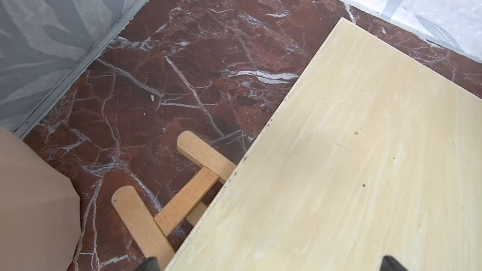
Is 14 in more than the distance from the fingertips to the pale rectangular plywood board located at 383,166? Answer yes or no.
yes

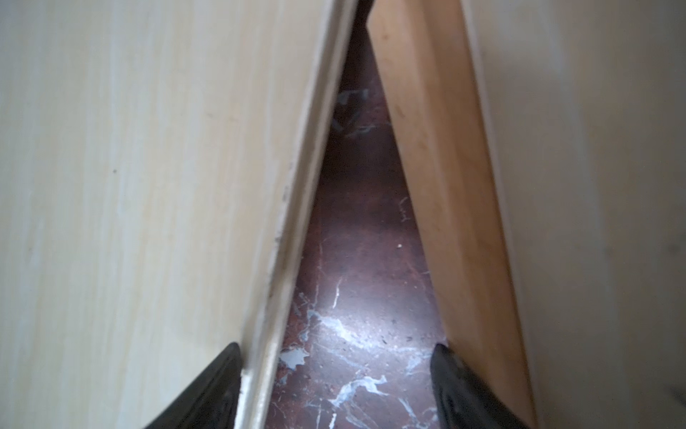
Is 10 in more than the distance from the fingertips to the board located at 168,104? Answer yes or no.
yes

